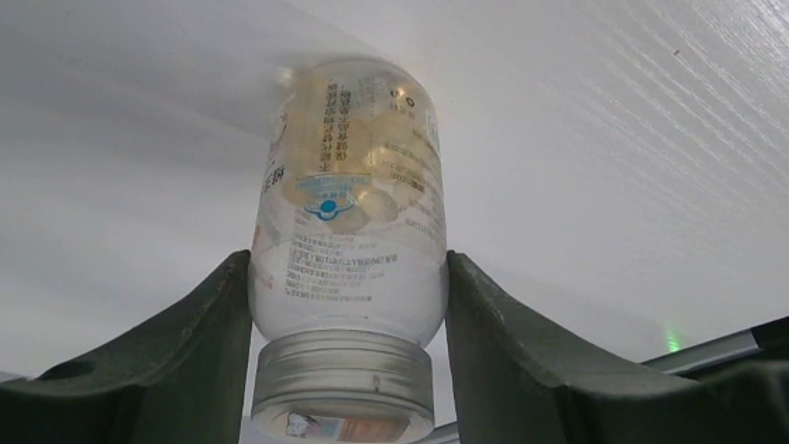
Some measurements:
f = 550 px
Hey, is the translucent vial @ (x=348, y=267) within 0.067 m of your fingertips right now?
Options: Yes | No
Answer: Yes
